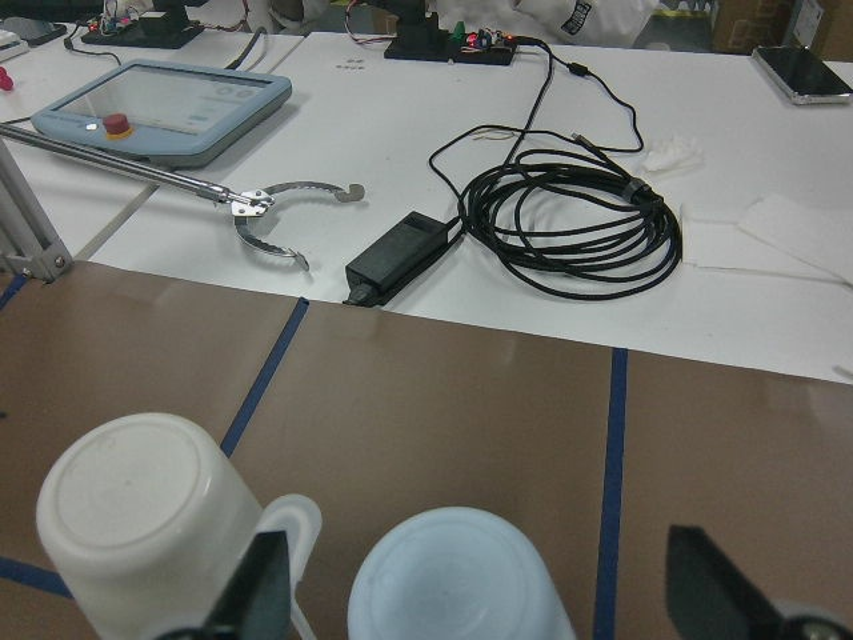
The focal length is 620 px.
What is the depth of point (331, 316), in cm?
46.8
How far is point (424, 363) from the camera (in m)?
0.432
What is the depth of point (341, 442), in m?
0.392
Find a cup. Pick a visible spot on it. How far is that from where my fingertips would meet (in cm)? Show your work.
Where the fingertips would meet: at (474, 543), depth ≈ 16.0 cm
Cup: at (455, 574), depth ≈ 17.9 cm
Ahead = object depth - fingertip depth = 17.9 - 16.0 = 1.9 cm
Right of the fingertips ≈ -0.4 cm
Down from the fingertips ≈ 1.5 cm
Straight-line distance = √(ahead² + right² + down²) = √(1.9² + (-0.4)² + 1.5²) = 2.5 cm
